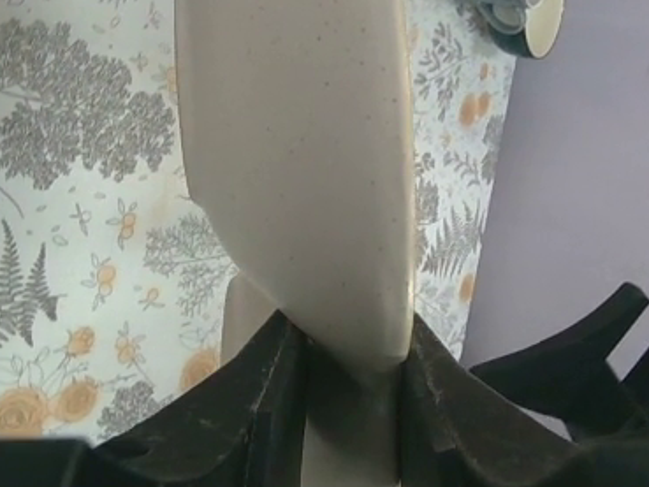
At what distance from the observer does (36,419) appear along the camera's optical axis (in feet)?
1.380

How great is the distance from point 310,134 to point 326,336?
0.124 ft

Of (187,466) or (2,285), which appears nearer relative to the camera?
(187,466)

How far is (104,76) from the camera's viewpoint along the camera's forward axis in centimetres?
40.5

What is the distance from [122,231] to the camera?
440mm

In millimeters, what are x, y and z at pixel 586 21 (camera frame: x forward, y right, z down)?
(855, 333, -281)

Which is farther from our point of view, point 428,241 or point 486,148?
point 486,148

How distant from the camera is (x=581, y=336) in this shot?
0.412 metres

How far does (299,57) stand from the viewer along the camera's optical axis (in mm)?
109

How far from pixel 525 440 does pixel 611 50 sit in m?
0.873

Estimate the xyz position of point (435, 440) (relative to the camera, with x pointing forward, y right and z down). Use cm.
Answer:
(8.1, 1.3, 2.3)

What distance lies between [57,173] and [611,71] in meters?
0.699

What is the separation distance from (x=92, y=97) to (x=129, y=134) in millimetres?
34

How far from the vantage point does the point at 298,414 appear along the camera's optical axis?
12.7 centimetres

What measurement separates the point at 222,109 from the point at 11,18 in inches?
11.32

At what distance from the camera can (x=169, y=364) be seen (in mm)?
499

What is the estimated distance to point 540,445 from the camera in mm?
76

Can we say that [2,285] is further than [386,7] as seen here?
Yes

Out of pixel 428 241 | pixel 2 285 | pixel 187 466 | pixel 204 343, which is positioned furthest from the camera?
pixel 428 241

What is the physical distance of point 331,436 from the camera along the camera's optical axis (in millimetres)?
135

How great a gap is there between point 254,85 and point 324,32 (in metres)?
0.016

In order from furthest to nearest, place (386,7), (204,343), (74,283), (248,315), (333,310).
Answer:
1. (204,343)
2. (74,283)
3. (248,315)
4. (333,310)
5. (386,7)

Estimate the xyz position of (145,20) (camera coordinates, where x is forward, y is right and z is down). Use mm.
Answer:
(417, -107, -134)
